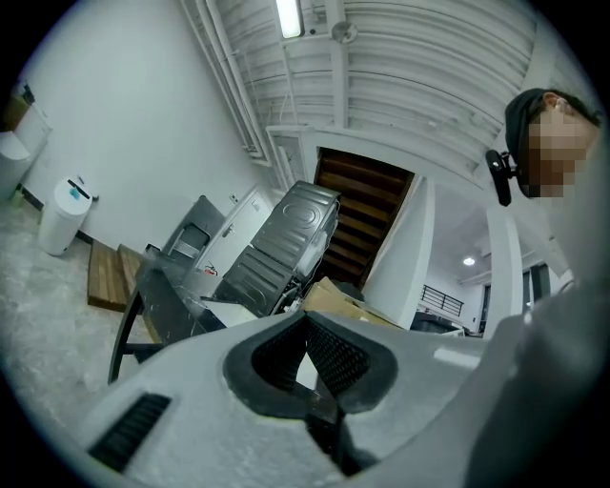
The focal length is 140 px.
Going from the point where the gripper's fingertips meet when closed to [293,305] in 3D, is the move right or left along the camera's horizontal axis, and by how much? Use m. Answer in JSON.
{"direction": "left", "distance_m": 0.066}

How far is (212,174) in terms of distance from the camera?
1.878 meters

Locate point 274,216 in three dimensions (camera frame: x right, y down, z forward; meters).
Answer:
(-0.276, -0.216, 1.294)

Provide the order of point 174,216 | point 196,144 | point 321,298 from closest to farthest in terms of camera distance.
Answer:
point 321,298
point 196,144
point 174,216

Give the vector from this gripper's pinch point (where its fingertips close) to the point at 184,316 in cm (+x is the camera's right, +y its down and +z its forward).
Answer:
(-30.3, 13.4, 15.6)

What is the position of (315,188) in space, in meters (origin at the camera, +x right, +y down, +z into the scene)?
(0.098, -0.516, 1.372)

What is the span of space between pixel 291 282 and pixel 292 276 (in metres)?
0.049

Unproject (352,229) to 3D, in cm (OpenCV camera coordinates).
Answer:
(75.3, -17.8, 223.3)

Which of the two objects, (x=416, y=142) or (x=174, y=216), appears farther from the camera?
(x=174, y=216)

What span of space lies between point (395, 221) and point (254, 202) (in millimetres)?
2763

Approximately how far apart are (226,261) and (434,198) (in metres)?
3.516

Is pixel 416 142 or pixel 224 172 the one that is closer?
pixel 416 142

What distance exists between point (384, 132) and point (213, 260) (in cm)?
336.9

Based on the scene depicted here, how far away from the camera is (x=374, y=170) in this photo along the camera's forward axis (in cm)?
162.9

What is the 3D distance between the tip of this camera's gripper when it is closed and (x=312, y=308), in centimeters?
66.0

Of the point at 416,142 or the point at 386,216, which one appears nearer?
the point at 416,142

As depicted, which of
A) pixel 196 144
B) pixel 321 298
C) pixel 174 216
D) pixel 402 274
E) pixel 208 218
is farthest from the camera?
pixel 208 218

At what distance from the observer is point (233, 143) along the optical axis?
192.1 cm

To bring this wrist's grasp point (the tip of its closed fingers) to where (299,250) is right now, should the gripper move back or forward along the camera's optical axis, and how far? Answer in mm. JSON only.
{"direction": "forward", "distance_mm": 1014}

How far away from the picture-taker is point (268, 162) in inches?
89.04

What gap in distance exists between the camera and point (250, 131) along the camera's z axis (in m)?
1.760

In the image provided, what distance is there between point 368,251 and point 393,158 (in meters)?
1.370

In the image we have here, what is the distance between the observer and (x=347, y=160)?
1.757m

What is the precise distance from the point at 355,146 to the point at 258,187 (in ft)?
7.014

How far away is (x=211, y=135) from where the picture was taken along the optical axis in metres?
1.551

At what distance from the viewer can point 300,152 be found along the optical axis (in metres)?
1.895

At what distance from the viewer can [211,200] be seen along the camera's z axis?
6.739 ft
